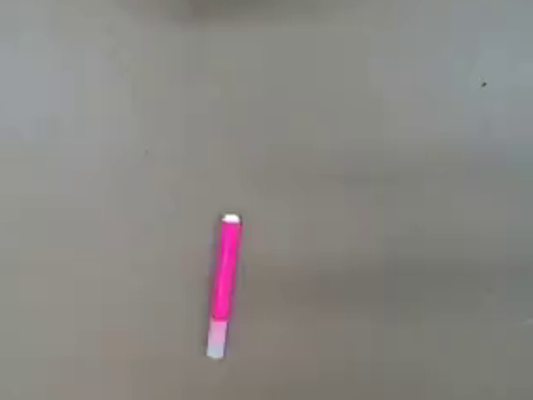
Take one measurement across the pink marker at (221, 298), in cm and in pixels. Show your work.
Real size ≈ 13.5 cm
Edge pixels: (214, 358), (233, 214)
Size in pixels = √((233 − 214)² + (358 − 214)²) = 145 px
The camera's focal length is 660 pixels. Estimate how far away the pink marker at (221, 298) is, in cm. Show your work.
Distance = focal length × real size / size in pixels = 660 × 13.5 / 145 = 61.4 cm
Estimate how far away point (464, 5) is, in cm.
55.8
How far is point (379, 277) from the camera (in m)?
0.60
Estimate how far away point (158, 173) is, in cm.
58.5
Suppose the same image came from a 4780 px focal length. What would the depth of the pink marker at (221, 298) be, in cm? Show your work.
Distance = focal length × real size / size in pixels = 4780 × 13.5 / 145 = 445.0 cm
